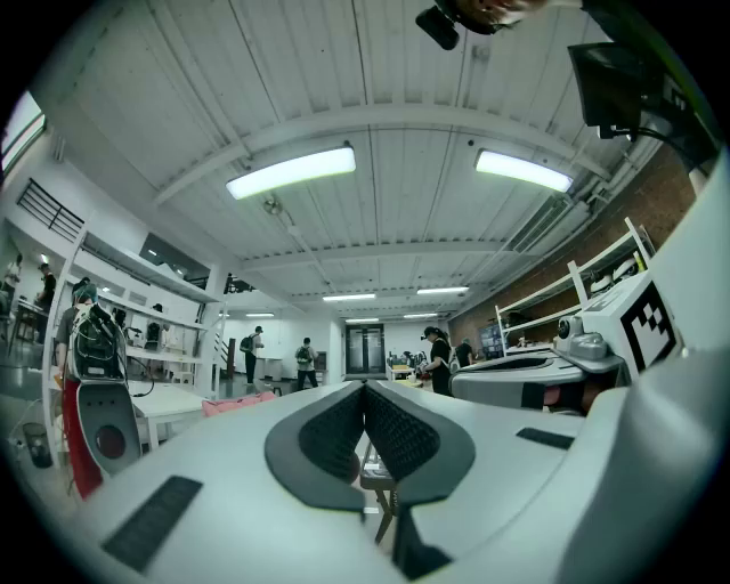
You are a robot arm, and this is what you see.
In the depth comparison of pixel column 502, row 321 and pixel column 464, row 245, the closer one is pixel column 464, row 245.
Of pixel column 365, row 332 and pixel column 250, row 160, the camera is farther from pixel column 365, row 332.
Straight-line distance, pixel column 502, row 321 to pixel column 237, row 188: 4.84 metres.
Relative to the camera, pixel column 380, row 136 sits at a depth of 1.23 metres.
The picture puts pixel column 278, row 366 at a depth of 4.97 metres.
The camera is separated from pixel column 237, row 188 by 1.24 metres.
